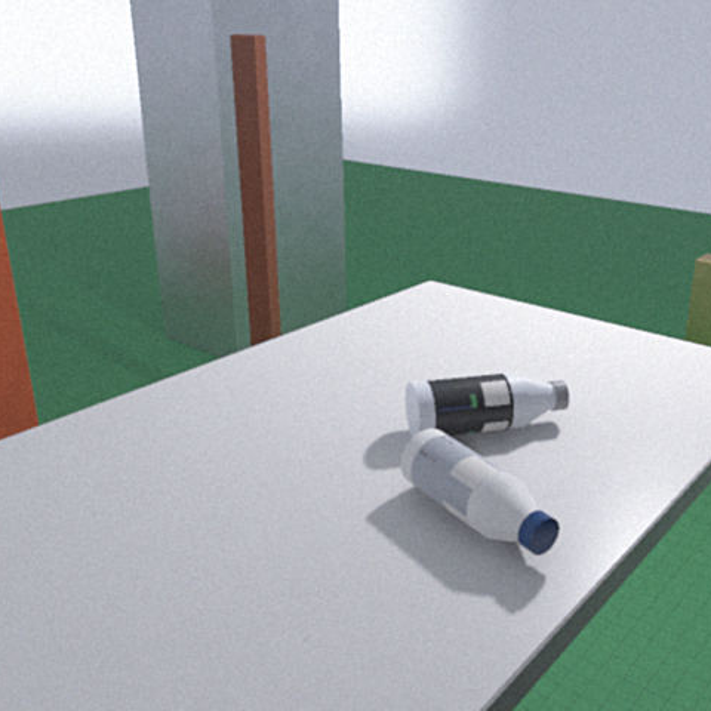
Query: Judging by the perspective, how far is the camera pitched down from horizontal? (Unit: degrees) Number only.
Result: 22
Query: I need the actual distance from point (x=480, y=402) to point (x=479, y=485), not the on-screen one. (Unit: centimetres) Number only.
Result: 15.7
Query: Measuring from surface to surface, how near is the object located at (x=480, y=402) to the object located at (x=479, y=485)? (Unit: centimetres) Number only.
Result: 4.8
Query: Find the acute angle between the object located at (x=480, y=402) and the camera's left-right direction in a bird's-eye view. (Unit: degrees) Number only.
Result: 11
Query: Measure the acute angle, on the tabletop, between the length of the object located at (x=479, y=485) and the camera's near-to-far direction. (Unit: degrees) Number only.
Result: 32
